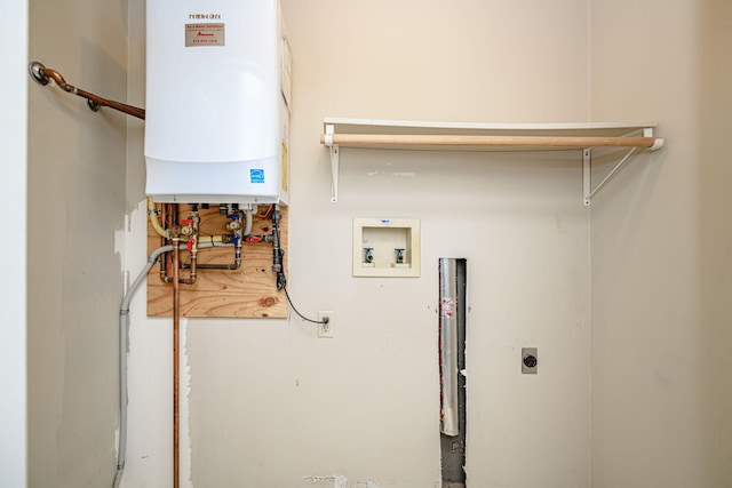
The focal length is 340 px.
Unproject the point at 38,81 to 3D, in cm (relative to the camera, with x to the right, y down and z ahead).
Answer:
(-89, -44, 91)

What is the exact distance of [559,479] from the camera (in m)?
1.32

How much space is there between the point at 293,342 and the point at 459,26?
1402 mm

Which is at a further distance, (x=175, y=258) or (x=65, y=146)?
(x=175, y=258)

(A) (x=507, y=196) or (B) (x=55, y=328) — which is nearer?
(B) (x=55, y=328)

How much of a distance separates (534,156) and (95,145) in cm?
159

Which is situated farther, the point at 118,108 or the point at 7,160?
the point at 118,108

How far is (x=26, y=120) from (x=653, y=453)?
2.07 metres

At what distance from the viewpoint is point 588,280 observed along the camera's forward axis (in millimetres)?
1343

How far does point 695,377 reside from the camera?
0.97 meters

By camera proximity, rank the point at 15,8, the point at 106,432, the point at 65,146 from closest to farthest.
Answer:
the point at 15,8, the point at 65,146, the point at 106,432

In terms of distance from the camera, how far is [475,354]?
1324 mm

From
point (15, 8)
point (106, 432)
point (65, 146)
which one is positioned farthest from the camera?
point (106, 432)

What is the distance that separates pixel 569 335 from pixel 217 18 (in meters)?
1.65

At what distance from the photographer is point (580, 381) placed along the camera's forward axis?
1.33 meters

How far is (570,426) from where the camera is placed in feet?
4.34

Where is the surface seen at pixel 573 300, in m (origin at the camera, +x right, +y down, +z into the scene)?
(0.83, 0.22, 1.34)

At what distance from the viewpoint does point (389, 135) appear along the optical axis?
1169mm

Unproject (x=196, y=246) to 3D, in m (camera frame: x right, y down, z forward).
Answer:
(-0.62, 0.01, 1.23)

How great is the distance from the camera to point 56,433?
98 centimetres

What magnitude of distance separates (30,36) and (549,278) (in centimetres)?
181

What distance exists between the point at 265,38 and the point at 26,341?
1.05 metres

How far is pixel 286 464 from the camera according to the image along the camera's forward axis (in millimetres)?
1296
